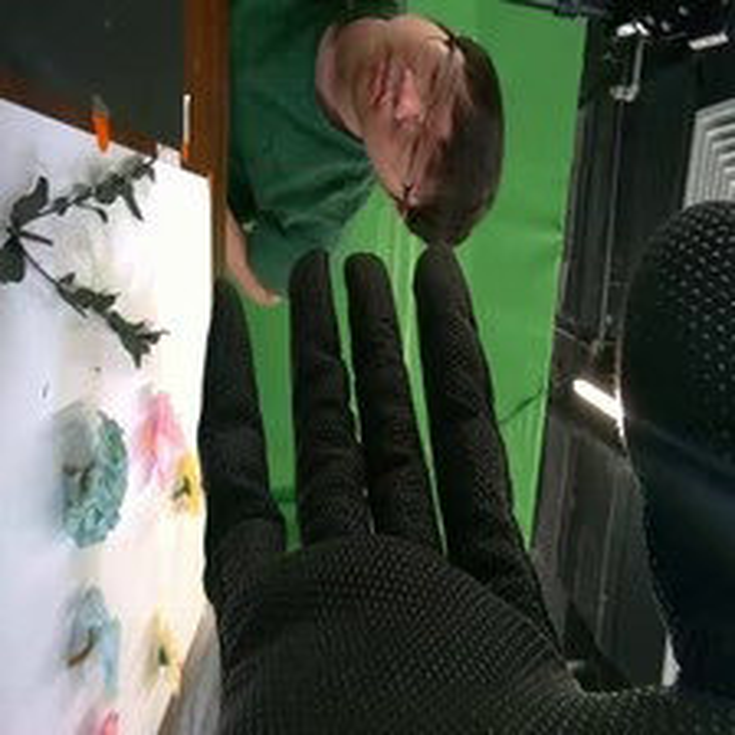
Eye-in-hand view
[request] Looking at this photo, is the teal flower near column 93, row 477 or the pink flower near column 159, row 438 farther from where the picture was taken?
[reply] the pink flower
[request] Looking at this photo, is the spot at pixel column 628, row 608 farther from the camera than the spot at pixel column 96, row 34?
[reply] yes
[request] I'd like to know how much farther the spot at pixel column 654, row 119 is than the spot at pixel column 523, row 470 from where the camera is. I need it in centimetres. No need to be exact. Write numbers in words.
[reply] fifty-eight centimetres
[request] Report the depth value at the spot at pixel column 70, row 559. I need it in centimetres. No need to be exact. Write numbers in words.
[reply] twenty-three centimetres
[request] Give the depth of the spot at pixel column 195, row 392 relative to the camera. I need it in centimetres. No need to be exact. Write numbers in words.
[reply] forty-one centimetres
